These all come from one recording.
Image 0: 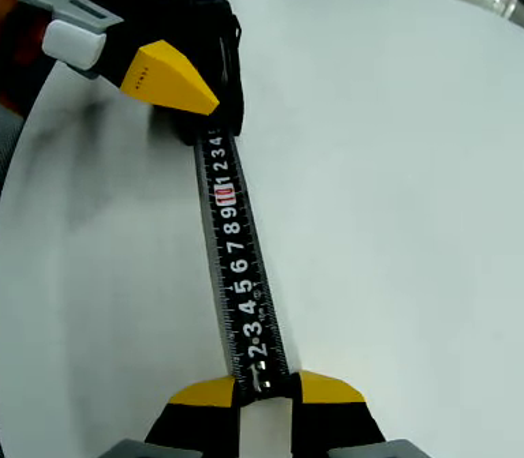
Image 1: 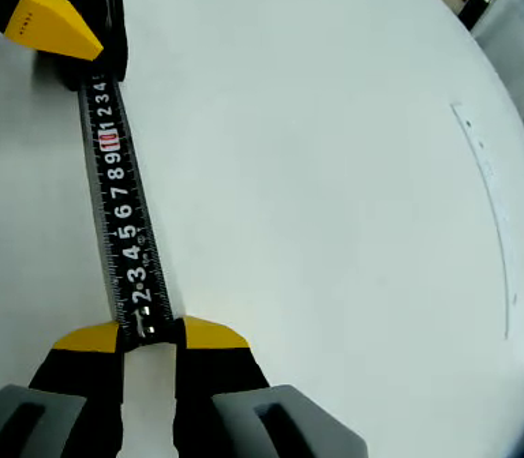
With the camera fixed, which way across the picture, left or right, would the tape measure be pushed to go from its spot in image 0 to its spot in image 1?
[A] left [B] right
A
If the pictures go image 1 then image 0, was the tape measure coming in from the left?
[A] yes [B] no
A
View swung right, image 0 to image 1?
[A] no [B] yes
B
